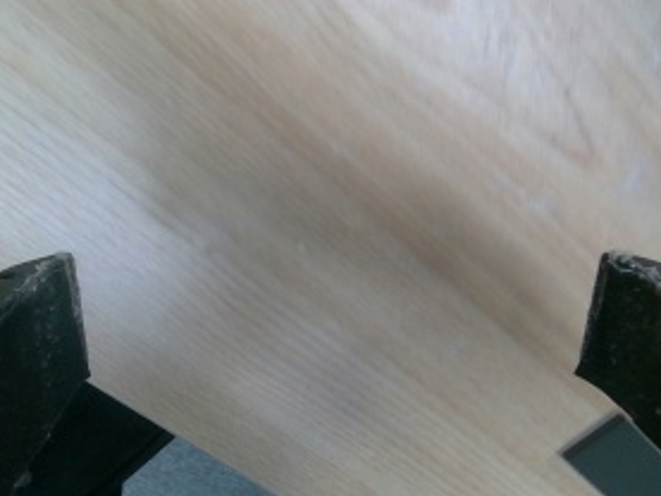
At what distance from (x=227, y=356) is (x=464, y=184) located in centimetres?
7.0

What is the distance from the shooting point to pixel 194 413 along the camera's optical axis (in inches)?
5.31

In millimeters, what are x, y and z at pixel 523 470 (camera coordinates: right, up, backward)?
(53, -62, -145)

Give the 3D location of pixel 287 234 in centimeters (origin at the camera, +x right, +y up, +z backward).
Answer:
(-1.0, 0.3, -11.9)

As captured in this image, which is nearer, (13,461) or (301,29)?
(13,461)

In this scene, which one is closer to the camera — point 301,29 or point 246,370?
point 301,29

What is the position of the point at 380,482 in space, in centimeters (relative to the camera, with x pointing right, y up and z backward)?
(1.4, -6.6, -14.5)

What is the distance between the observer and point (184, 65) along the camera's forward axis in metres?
0.10

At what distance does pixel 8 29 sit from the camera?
0.10m

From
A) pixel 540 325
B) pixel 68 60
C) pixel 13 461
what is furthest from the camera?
pixel 540 325

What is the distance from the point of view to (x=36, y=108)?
106mm

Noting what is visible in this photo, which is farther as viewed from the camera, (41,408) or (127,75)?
(127,75)

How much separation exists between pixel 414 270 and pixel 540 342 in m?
0.04

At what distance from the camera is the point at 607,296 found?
0.09 metres

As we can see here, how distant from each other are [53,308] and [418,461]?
0.11m

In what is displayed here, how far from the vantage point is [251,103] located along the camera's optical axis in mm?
108

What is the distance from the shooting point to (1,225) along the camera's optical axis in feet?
0.38

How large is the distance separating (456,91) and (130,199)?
0.244 ft

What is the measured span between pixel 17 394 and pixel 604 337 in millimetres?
90

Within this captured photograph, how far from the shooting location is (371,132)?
0.11 m

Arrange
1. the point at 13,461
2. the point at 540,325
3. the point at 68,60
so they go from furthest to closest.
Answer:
the point at 540,325 → the point at 68,60 → the point at 13,461

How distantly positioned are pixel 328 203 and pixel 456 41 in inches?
1.67

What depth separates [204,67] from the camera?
105 mm
